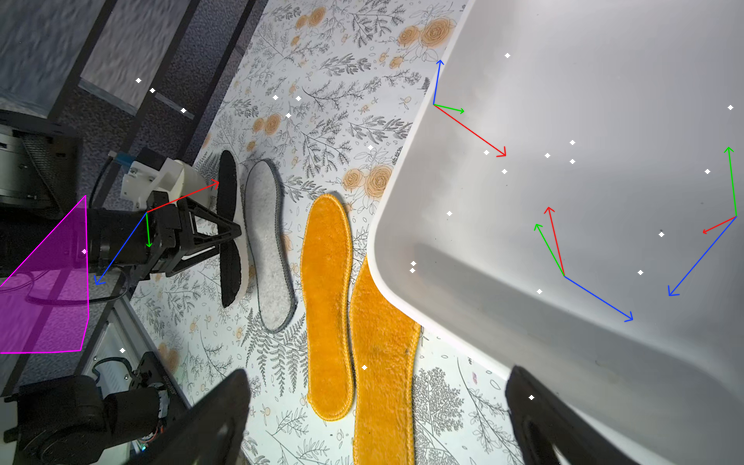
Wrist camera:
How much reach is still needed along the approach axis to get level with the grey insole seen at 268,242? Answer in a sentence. To be level with the grey insole seen at 268,242, the gripper must still advance 26.4 centimetres.
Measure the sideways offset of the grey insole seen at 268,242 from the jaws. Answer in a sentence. Lining my fingers up with the grey insole seen at 268,242 takes a sideways move of 15.6 centimetres left.
